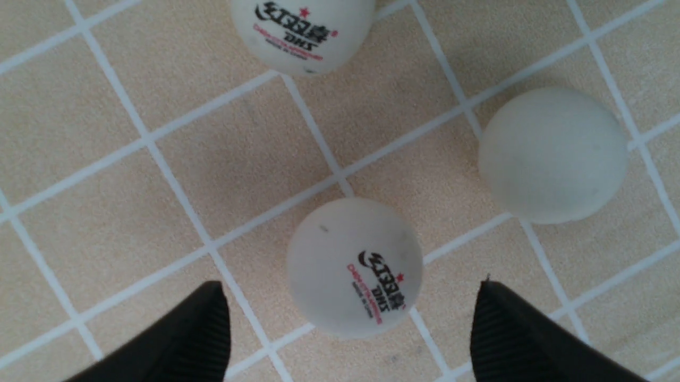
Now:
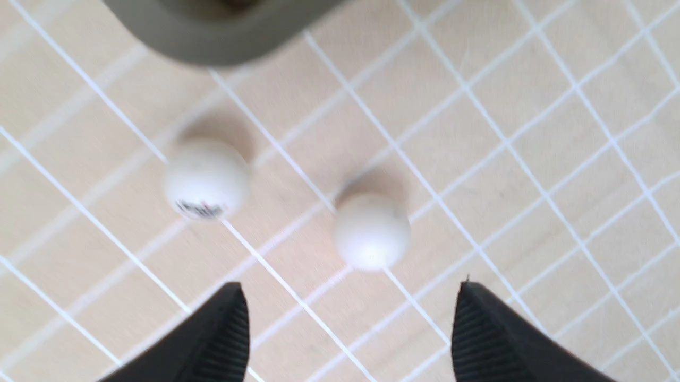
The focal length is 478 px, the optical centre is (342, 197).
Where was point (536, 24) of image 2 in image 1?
out of view
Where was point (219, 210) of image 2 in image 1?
[322, 33]
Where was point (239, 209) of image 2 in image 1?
[328, 90]
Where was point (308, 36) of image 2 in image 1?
out of view
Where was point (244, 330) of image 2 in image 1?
on the gripper
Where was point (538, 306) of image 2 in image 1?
out of view
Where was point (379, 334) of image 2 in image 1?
hidden
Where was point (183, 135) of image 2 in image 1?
out of view
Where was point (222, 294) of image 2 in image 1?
on the gripper
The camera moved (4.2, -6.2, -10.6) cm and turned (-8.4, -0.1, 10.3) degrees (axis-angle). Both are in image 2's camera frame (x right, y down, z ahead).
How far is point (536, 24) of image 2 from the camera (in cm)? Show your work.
In image 1: out of view, so can't triangulate
Depth by eye ≈ 25.3 cm
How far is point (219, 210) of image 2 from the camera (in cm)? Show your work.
In image 1: (322, 33)
Lens distortion: small
Without the rotation = (322, 33) rotated by (8.4, 0.1, -10.3) degrees = (284, -43)
Parallax in y = -43 - 210 = -253 px
Pixels from centre = -43 - 197 = -240 px
Depth = (focal length · move down - pixels from centre · move ahead) / parallax = (478 · (-6.2) - (-240) · (-10.6)) / (-253) = (-2963.6 - 2544) / (-253) = -5507.6 / (-253) = 21.8 cm
